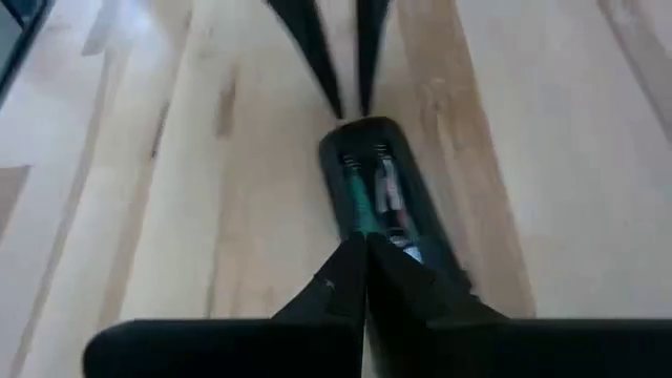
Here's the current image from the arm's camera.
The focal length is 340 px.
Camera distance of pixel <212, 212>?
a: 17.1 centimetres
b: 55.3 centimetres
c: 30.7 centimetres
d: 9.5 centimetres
a: 17.1 centimetres
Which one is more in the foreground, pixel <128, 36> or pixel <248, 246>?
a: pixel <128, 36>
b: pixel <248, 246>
b: pixel <248, 246>
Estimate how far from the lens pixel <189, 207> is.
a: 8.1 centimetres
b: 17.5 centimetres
b: 17.5 centimetres
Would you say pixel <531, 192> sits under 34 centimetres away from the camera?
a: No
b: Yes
b: Yes
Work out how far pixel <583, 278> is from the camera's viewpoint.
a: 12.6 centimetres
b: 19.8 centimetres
a: 12.6 centimetres
